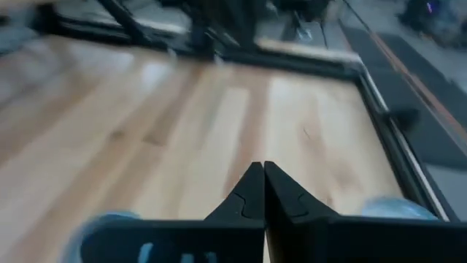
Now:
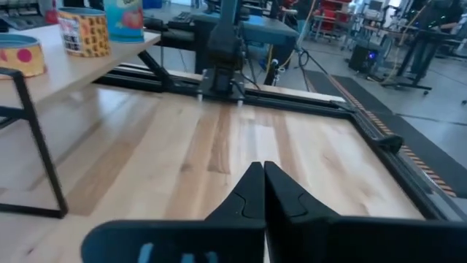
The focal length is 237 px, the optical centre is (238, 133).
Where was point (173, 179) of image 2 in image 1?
[95, 149]
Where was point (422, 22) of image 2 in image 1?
out of view
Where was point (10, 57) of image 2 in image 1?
out of view
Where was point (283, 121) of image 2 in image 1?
[266, 83]
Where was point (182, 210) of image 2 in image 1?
[87, 187]
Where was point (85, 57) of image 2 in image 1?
out of view
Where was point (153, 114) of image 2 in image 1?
[110, 71]
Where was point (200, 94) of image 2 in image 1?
[170, 49]
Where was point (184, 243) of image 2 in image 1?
on the gripper
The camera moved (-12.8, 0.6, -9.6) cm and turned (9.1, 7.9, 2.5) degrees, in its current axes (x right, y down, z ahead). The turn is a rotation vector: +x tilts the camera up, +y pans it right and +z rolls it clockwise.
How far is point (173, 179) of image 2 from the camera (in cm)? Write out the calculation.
Match in image 1: (95, 149)
Lens distortion: small
Corrected for the turn = (95, 149) rotated by (-9.1, -7.9, -2.5) degrees = (43, 199)
Disparity in x = 43 - 173 = -130 px
Pixels from centre = 43 - 238 = -195 px
Depth = (focal length * move right - pixels from centre * move ahead) / disparity = (237 * (-12.8) - (-195) * (-9.6)) / (-130) = (-3033.6 - 1872) / (-130) = -4905.6 / (-130) = 37.7 cm
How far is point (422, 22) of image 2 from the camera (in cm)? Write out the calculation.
Match in image 1: out of view, so can't triangulate
Depth: about 352.3 cm
